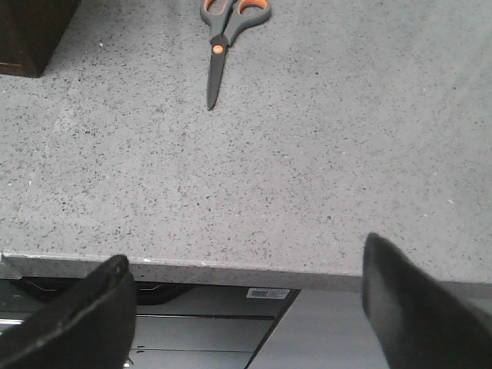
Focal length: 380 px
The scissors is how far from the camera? Approximately 42.0 centimetres
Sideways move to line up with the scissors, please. Left: 2.3 centimetres
